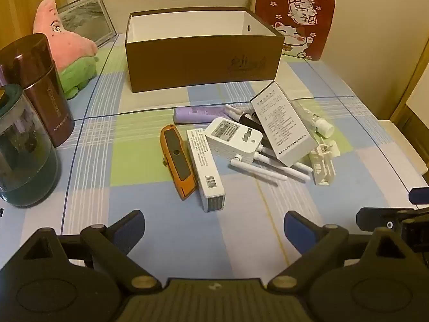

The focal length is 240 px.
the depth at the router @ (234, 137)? about 14.6 in
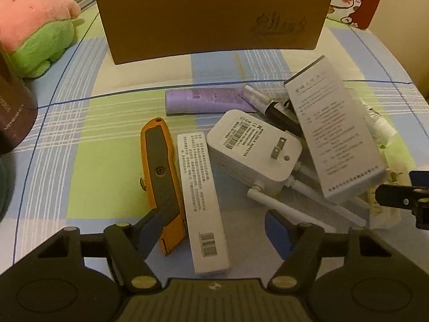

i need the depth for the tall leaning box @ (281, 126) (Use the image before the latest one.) about 13.8 in
